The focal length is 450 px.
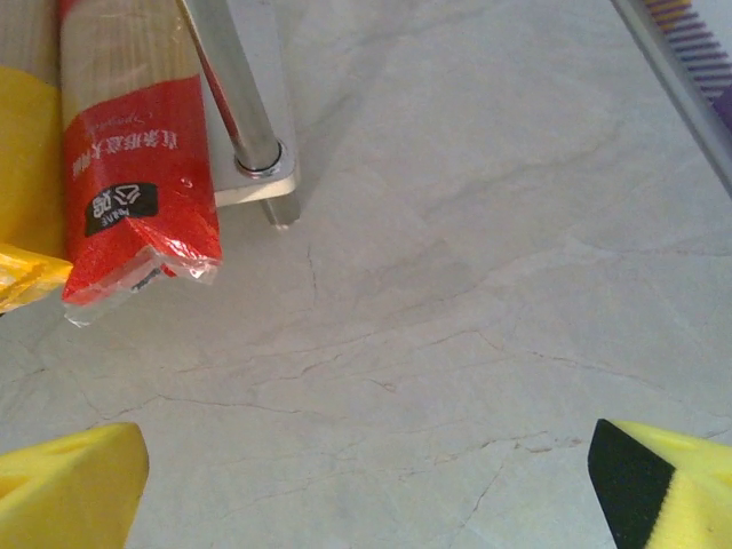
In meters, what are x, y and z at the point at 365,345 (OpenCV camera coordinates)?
(0.003, 0.044, 0.282)

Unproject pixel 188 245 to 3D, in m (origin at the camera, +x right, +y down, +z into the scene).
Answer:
(-0.081, -0.015, 0.211)

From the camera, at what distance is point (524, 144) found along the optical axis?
332 millimetres

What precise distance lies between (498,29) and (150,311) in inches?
14.07

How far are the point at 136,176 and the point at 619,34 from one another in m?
0.389

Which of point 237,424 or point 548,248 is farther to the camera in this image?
point 548,248

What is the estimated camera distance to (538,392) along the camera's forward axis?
0.265 metres

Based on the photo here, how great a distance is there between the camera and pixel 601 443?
0.292ft

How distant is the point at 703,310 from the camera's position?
0.909 ft

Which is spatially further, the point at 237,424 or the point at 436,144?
the point at 436,144

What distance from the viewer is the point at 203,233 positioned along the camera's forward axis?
217mm

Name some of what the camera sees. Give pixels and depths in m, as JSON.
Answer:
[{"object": "shelf leg", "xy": [235, 103], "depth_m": 0.210}]

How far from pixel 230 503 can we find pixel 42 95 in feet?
0.848

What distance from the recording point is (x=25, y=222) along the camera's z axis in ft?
0.712

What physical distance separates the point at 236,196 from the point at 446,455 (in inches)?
7.56

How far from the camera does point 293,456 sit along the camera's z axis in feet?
0.851

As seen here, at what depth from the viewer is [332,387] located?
0.273 m
